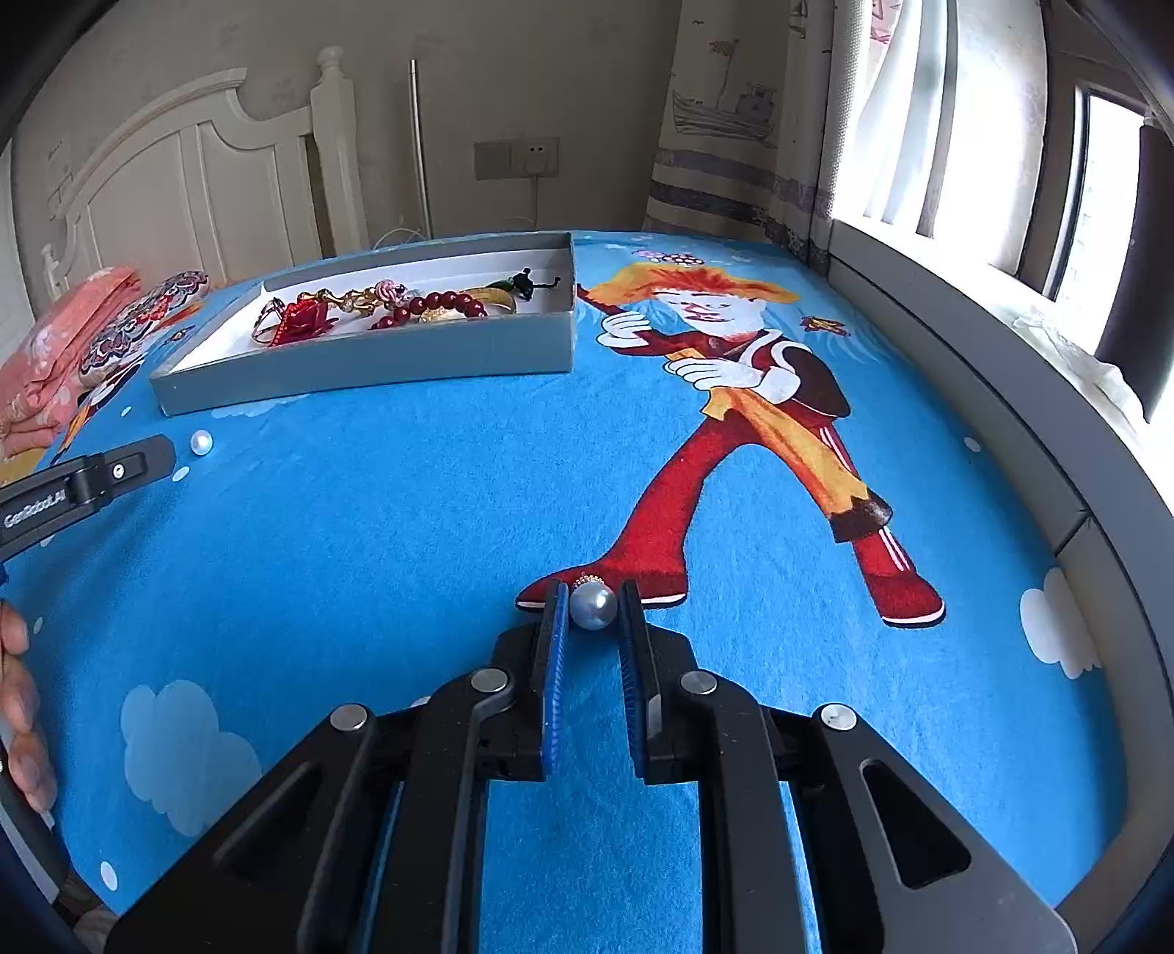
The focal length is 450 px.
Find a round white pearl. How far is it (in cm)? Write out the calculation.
Pixel: (593, 601)
Edges: (593, 580), (593, 630)
Apparent size = 630 - 580 = 50 px
Actual size ≈ 1.4 cm
Depth = focal length * actual size / apparent size = 450 * 1.4 / 50 = 12.6 cm
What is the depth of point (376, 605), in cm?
13.1
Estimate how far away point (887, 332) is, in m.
0.289
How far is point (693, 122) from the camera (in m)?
0.485
